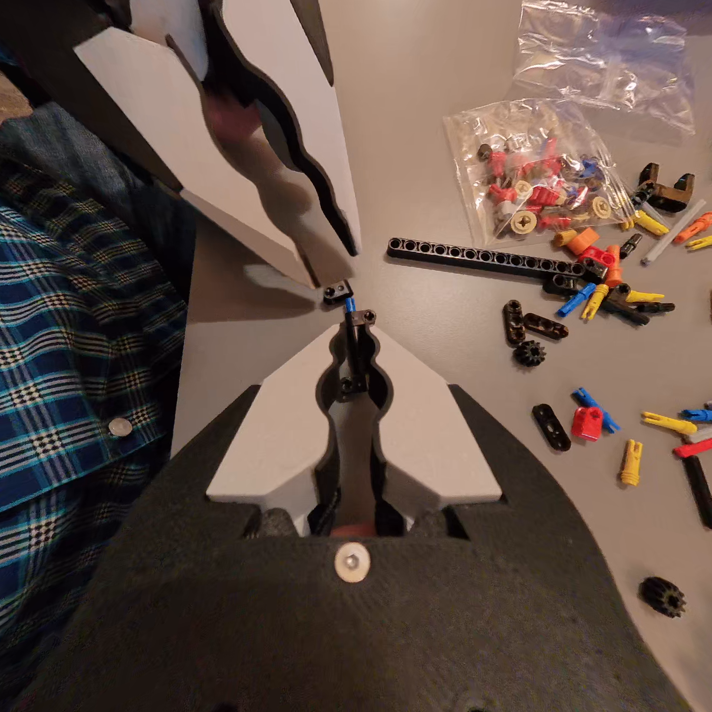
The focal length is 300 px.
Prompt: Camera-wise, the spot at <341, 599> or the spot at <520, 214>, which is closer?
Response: The spot at <341, 599>.

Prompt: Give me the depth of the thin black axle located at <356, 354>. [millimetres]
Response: 148 mm.

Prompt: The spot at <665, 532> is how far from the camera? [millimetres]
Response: 135 mm.

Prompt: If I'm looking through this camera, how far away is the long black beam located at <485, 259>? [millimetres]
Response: 162 mm.

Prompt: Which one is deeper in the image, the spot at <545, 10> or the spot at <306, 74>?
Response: The spot at <545, 10>.

